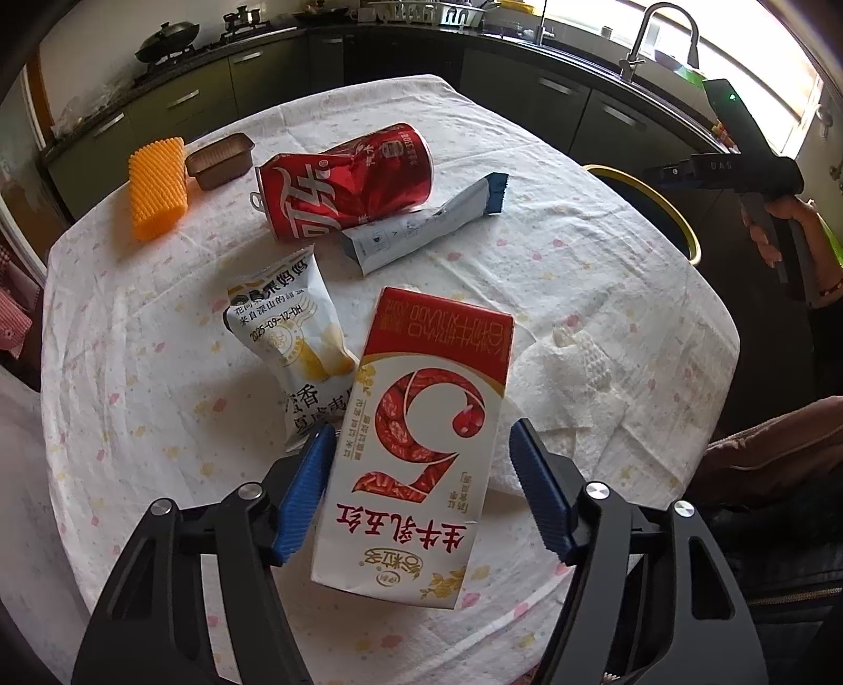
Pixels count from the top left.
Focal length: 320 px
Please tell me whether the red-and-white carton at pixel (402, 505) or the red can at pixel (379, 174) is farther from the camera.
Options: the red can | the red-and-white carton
the red can
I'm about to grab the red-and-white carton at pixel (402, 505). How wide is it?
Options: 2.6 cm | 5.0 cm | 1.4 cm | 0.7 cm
5.0 cm
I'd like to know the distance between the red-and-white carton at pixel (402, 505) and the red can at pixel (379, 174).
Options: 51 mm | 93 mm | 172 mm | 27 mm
172 mm
